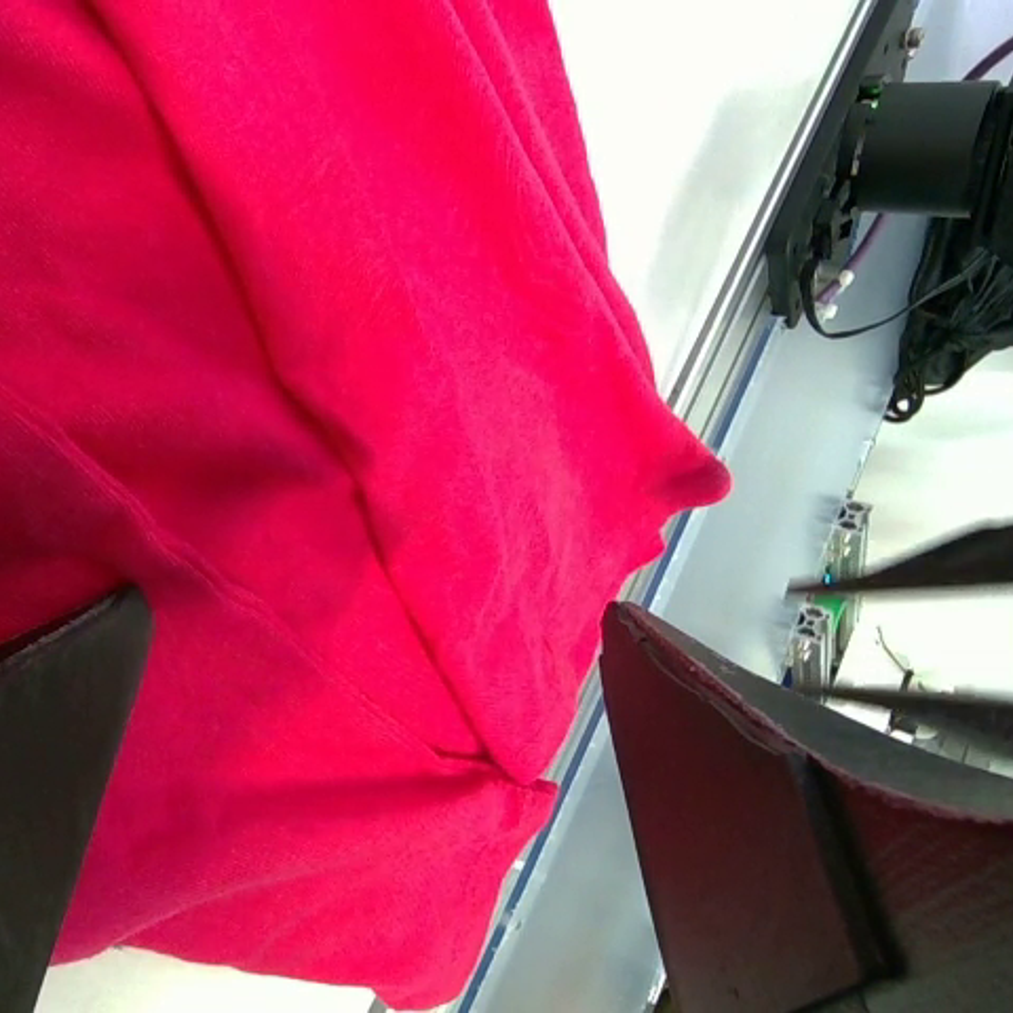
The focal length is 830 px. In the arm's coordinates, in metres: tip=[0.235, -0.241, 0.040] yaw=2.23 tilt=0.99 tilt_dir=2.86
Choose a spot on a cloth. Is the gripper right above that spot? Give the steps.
Cloth: pixel (216, 304)
Going straight down, the gripper lands at: (252, 564)
Offset right in the picture ≈ -0.004 m
Offset up in the picture ≈ 0.051 m
Picture right, in the arm's axes = (cos(yaw), sin(yaw)) = (cos(2.23), sin(2.23)) = (-0.612, 0.790)
Picture up, in the arm's axes = (-sin(yaw), cos(yaw)) = (-0.790, -0.612)
Move = offset right * picture right + offset up * picture up = -0.004 * (-0.612, 0.790) + 0.051 * (-0.790, -0.612) = (-0.038, -0.034) m
New position = tip + move = (0.235, -0.241) + (-0.038, -0.034) = (0.197, -0.275) m
Length of the move = sqrt((-0.038)^2 + (-0.034)^2) = 0.051 m
Lined up (within 0.02 m)? 0.051 >= 0.02, so no
